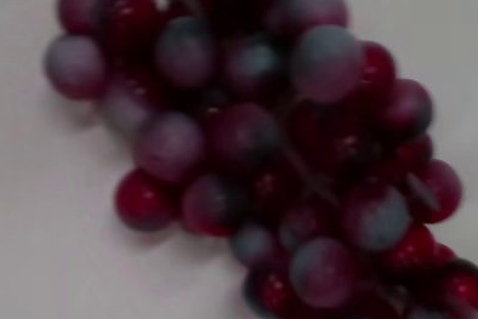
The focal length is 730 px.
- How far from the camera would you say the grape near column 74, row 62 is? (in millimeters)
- 194 mm
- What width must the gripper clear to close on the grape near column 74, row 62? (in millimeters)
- 16 mm
